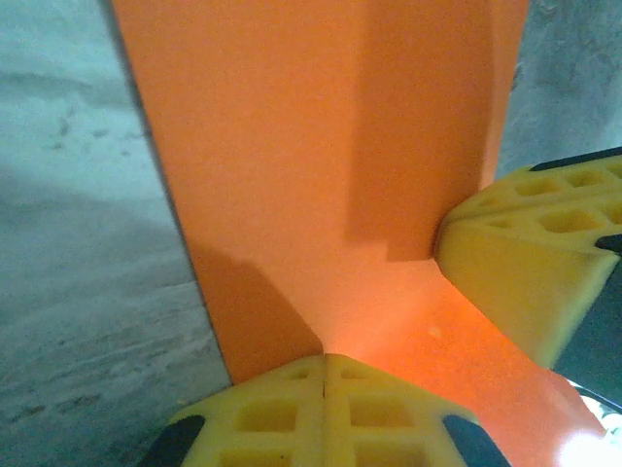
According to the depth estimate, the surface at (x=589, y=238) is 81 mm from the camera.
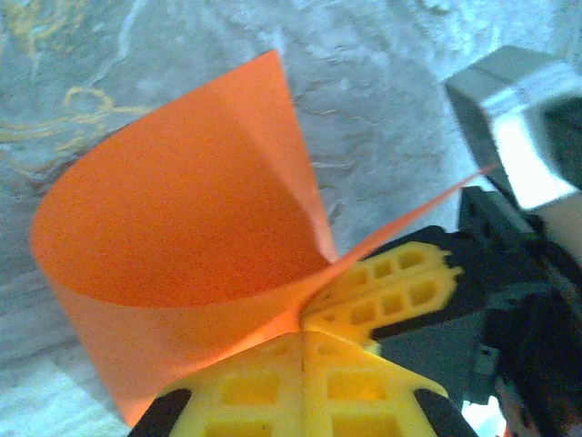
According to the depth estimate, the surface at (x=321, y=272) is 155 mm from the camera.
